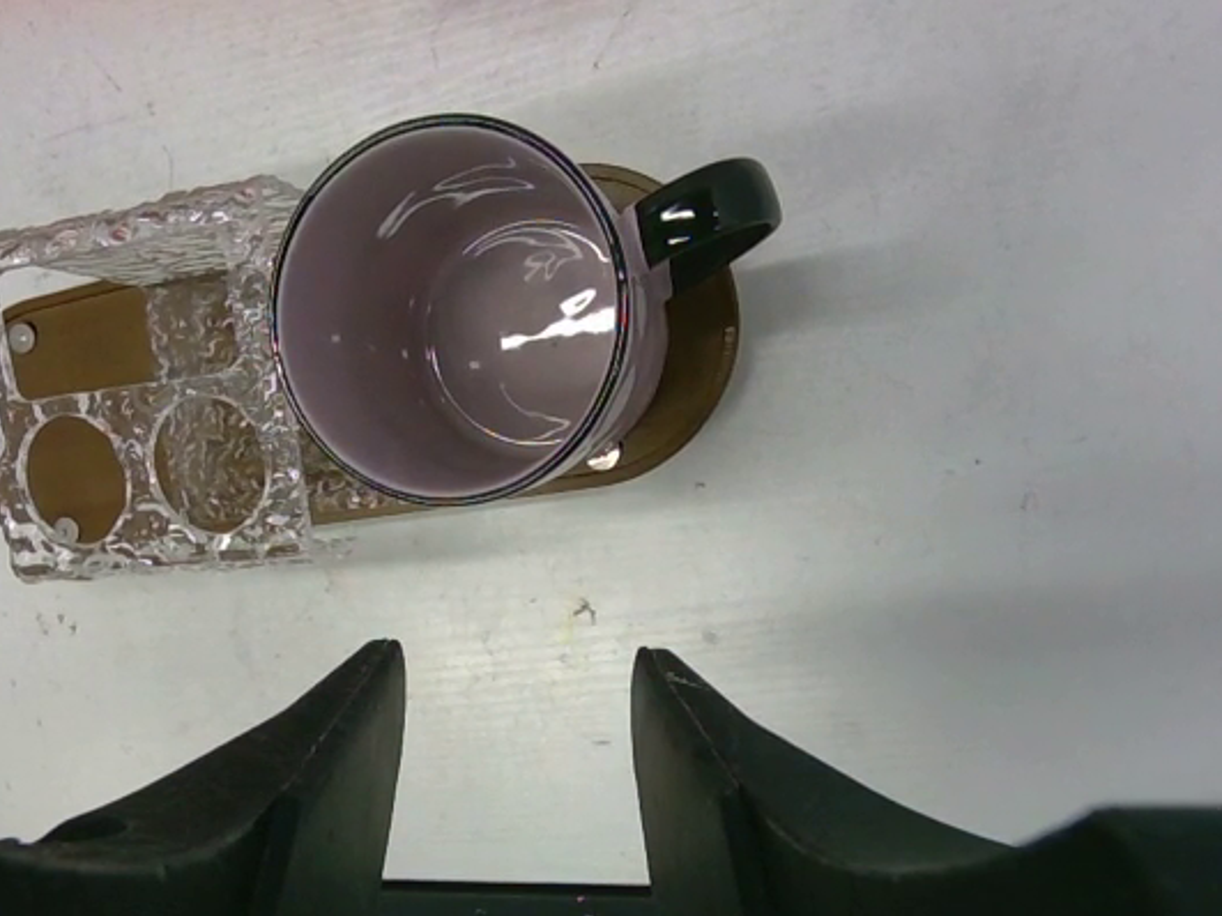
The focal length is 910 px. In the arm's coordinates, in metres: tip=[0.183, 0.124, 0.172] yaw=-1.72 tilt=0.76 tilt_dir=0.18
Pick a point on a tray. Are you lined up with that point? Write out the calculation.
Tray: pixel (689, 394)
Spot straight below the gripper: (669, 531)
Offset right in the picture ≈ 0.009 m
Offset up in the picture ≈ 0.046 m
Picture right, in the arm's axes = (cos(yaw), sin(yaw)) = (cos(-1.72), sin(-1.72)) = (-0.149, -0.989)
Picture up, in the arm's axes = (-sin(yaw), cos(yaw)) = (0.989, -0.149)
Move = offset right * picture right + offset up * picture up = 0.009 * (-0.149, -0.989) + 0.046 * (0.989, -0.149) = (0.044, -0.016) m
New position = tip + move = (0.183, 0.124) + (0.044, -0.016) = (0.227, 0.108) m
Distance to move = sqrt(0.044^2 + (-0.016)^2) = 0.047 m
Lined up (within 0.02 m)? 0.047 >= 0.02, so no
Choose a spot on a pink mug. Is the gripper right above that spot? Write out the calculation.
Pink mug: pixel (459, 302)
Spot straight below the gripper: (669, 531)
Offset right in the picture ≈ -0.060 m
Offset up in the picture ≈ 0.073 m
Picture right, in the arm's axes = (cos(yaw), sin(yaw)) = (cos(-1.72), sin(-1.72)) = (-0.149, -0.989)
Picture up, in the arm's axes = (-sin(yaw), cos(yaw)) = (0.989, -0.149)
Move = offset right * picture right + offset up * picture up = -0.060 * (-0.149, -0.989) + 0.073 * (0.989, -0.149) = (0.081, 0.048) m
New position = tip + move = (0.183, 0.124) + (0.081, 0.048) = (0.264, 0.172) m
Distance to move = sqrt(0.081^2 + 0.048^2) = 0.094 m
Lined up (within 0.02 m)? 0.094 >= 0.02, so no
